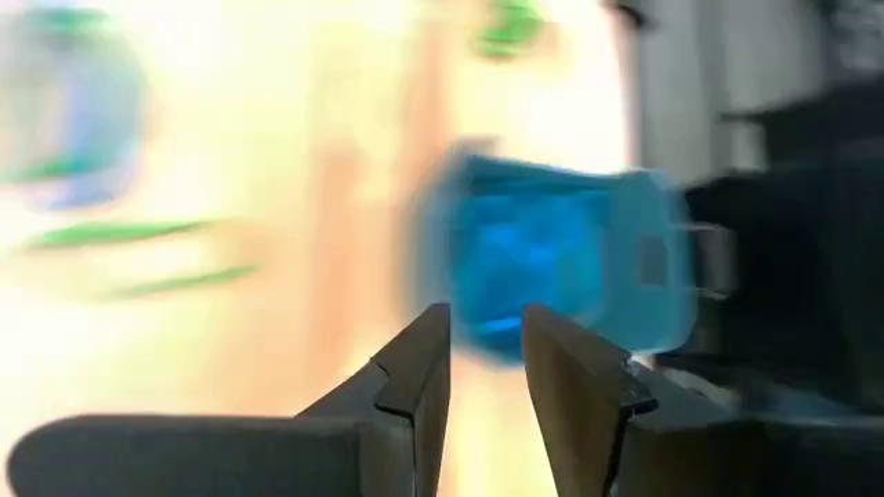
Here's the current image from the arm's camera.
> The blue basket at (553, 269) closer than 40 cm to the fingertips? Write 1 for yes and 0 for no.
1
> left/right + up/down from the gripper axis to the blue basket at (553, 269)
right by 5.2 cm and down by 4.3 cm
